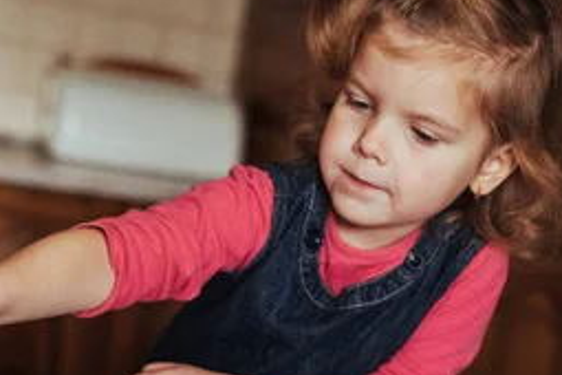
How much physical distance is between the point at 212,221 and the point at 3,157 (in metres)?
1.34

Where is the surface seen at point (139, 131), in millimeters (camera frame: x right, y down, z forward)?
(-290, -116, 2707)

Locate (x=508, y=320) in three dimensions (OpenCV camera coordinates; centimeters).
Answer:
(48, 28, 284)

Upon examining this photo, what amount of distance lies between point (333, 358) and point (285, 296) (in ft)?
0.28

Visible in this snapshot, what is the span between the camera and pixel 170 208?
1.24m

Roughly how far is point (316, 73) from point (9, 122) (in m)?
1.11

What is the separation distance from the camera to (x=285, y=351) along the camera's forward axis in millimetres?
1399

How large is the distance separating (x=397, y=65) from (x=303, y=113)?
0.37 meters

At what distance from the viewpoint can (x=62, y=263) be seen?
103cm

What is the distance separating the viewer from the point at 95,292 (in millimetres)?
1078

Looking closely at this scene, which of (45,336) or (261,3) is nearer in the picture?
(45,336)

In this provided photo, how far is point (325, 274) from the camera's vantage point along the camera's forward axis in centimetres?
139

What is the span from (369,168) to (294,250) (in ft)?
0.58

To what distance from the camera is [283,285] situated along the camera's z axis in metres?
1.38

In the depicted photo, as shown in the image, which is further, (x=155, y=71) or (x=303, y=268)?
(x=155, y=71)

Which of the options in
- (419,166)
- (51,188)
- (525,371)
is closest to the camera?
(419,166)

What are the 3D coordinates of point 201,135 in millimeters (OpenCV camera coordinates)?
(-166, -109, 2772)

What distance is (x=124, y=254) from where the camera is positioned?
3.65ft

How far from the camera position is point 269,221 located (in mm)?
1354

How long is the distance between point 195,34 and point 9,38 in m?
0.44

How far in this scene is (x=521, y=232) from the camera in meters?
1.40

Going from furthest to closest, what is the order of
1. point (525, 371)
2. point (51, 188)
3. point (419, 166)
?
point (525, 371), point (51, 188), point (419, 166)

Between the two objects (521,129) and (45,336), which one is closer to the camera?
(521,129)
